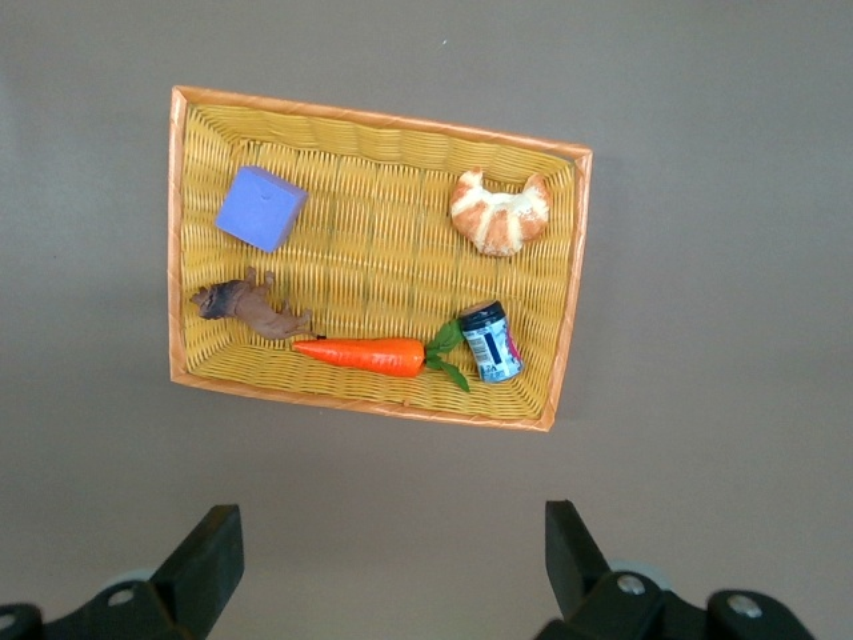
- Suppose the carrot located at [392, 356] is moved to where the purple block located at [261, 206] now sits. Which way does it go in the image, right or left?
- Left
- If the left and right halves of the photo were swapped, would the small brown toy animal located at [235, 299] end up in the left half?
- No
